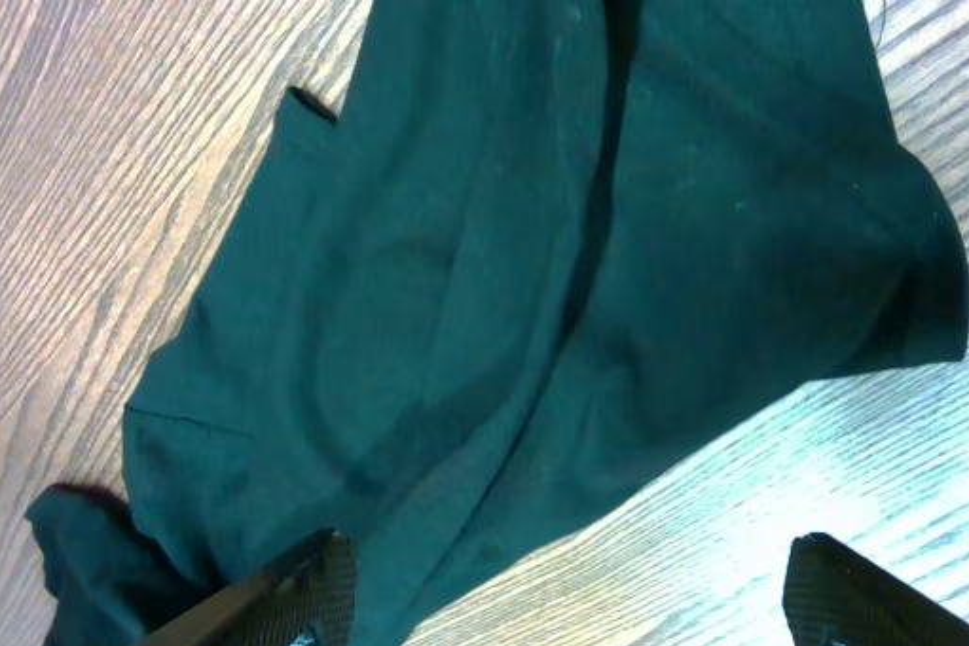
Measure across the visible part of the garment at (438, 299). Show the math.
Physical size: about 18.9 cm
Opposite edges: (339, 118), (565, 533)
Size in the image = sqrt((565 - 339)^2 + (533 - 118)^2) = 473 px
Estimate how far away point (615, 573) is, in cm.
27.1
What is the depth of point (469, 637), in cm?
30.6
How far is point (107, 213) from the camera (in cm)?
29.4
